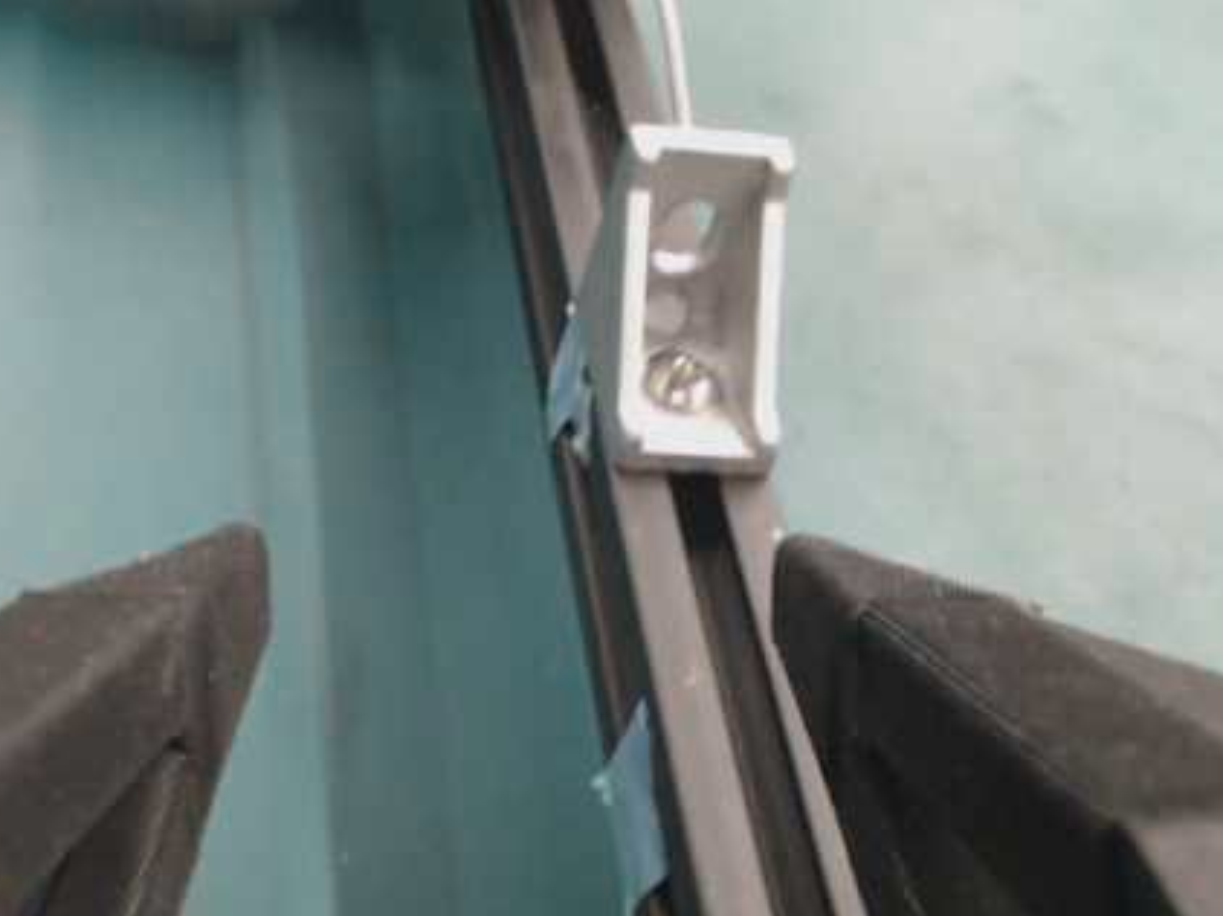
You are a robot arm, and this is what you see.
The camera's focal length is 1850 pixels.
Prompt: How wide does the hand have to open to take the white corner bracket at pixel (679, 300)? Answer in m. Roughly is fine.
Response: About 0.02 meters, judging by the image.

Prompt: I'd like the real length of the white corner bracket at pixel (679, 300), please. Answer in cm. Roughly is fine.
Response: I make the white corner bracket at pixel (679, 300) about 4 centimeters.

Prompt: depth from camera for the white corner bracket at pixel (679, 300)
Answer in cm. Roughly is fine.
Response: The white corner bracket at pixel (679, 300) sits about 22 centimeters away.

